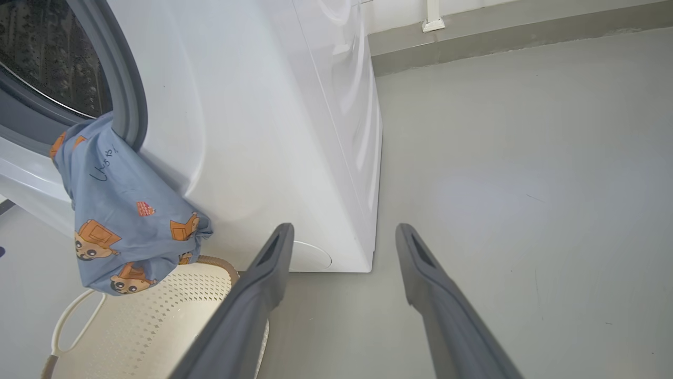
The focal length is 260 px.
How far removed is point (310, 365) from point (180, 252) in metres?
0.25

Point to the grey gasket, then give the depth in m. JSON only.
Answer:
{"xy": [126, 78], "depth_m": 0.222}

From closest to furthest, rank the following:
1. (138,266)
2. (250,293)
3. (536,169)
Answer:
(250,293) < (138,266) < (536,169)

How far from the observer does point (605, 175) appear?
41.7cm

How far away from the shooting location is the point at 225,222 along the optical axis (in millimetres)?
354

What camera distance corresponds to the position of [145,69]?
216 mm

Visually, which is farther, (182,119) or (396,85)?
(396,85)

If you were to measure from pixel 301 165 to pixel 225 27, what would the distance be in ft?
0.41

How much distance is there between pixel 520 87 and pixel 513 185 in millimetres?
322

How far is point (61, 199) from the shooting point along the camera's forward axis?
38.1cm

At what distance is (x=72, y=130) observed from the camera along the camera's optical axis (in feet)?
1.00

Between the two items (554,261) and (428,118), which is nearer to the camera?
(554,261)

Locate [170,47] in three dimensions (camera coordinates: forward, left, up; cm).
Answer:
(19.2, 12.6, 10.6)

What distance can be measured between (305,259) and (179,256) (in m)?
0.18

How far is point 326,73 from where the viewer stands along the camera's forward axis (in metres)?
0.26

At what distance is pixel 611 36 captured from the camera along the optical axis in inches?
25.64

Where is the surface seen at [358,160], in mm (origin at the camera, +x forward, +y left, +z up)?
(375, -34, 37)

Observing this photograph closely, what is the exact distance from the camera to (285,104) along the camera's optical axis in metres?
0.20
